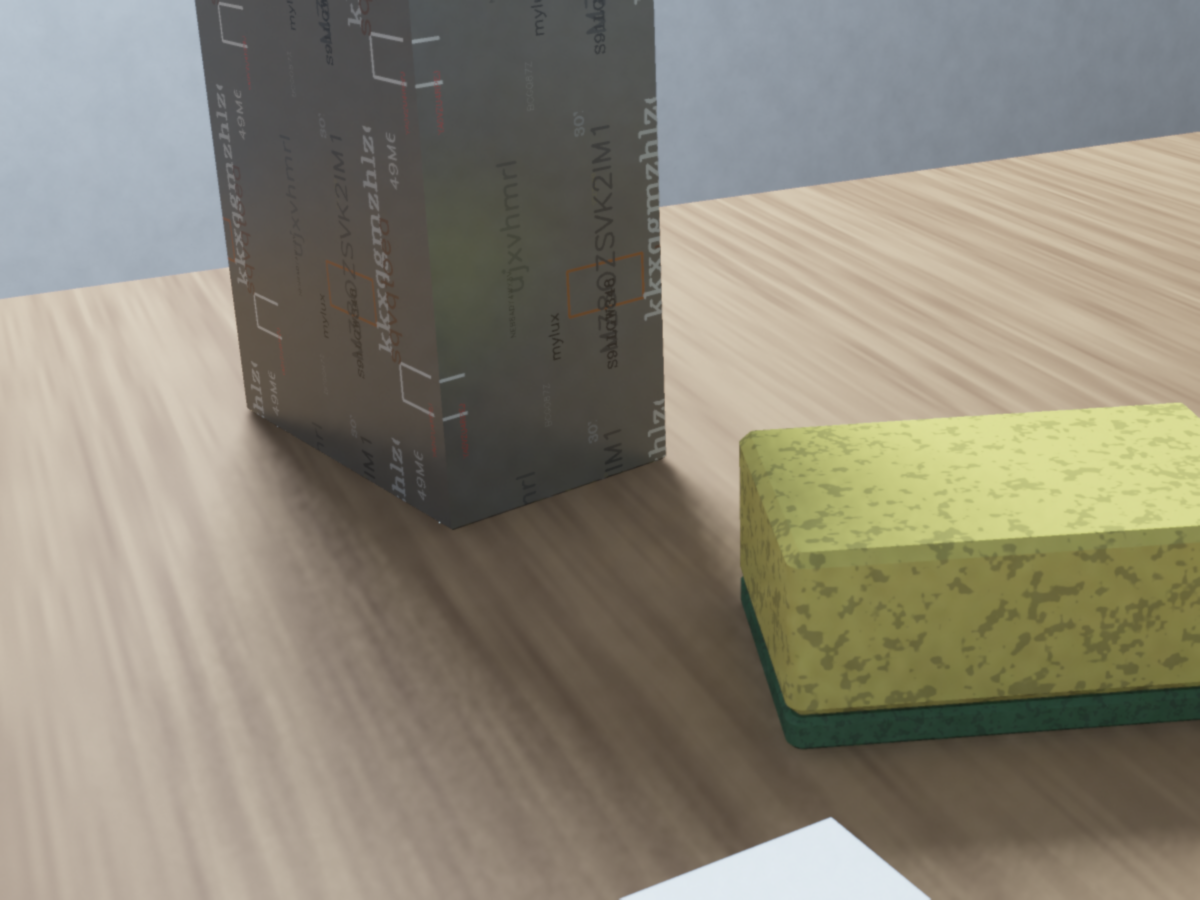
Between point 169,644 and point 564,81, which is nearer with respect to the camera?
point 169,644

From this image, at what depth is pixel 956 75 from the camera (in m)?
3.999

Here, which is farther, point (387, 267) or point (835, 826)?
point (387, 267)

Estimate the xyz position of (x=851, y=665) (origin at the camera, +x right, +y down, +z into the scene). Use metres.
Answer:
(0.040, 0.034, 0.272)

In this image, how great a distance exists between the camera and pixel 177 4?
2.938m

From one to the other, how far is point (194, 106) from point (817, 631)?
2.912 meters

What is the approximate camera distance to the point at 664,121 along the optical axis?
3577 millimetres

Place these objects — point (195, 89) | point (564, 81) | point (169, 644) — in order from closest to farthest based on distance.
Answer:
point (169, 644), point (564, 81), point (195, 89)

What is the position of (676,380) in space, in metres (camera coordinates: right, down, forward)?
(0.020, -0.018, 0.442)

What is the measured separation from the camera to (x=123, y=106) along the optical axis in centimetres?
294.0

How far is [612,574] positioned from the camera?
34.0 centimetres

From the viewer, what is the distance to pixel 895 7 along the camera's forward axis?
383.2 cm

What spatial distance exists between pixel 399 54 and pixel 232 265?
10.9cm

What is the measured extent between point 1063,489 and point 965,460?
0.76 inches

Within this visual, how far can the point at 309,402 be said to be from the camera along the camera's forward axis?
40.2cm

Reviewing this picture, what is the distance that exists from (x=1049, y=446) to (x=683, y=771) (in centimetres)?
8.9

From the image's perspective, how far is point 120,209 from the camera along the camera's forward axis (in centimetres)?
299.1
